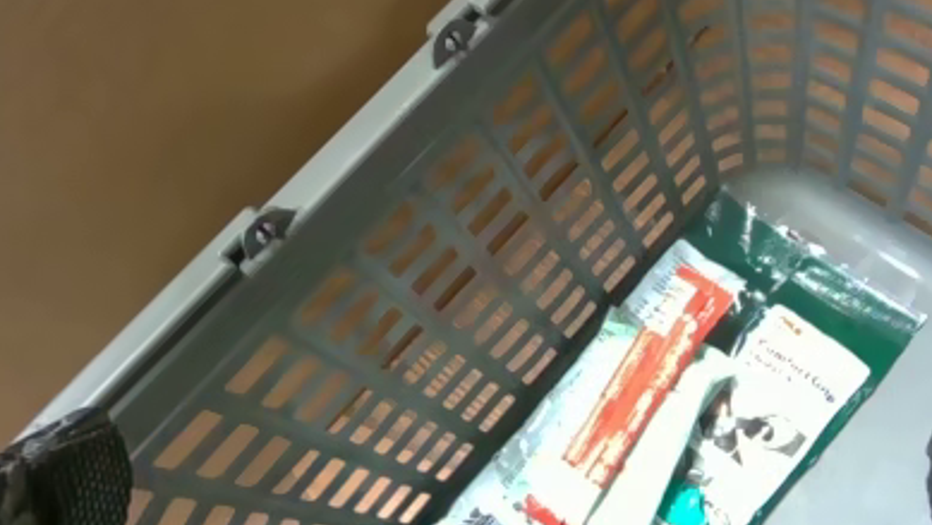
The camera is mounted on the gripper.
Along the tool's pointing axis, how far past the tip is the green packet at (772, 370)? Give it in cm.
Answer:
26.4 cm.
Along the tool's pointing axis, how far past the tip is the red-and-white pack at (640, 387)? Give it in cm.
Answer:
24.5 cm.
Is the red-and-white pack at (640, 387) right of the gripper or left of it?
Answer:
Right.
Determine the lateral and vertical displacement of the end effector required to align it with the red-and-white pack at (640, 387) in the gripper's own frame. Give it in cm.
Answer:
Right 5.6 cm / down 20.6 cm.
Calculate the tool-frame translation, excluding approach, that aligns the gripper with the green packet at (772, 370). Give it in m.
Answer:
Right 0.130 m / down 0.211 m.
